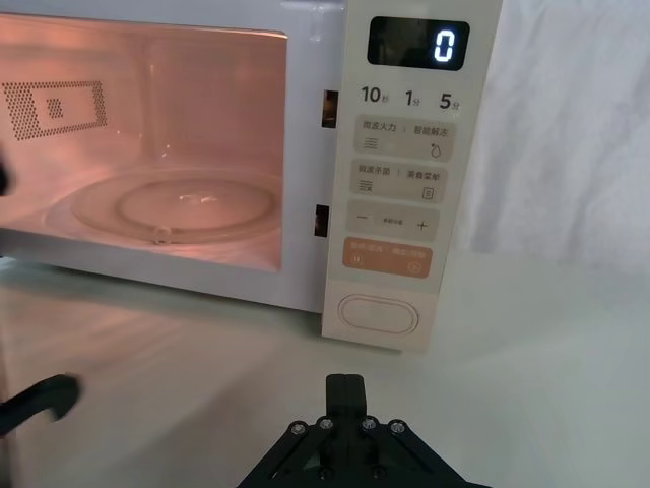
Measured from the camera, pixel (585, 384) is 30.5 cm away.
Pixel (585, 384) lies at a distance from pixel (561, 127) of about 35.0 cm.
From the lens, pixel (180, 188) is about 48.9 cm away.
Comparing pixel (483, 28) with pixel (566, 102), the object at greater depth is pixel (566, 102).
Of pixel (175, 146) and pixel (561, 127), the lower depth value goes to pixel (561, 127).
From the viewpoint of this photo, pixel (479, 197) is 57.4 cm away.
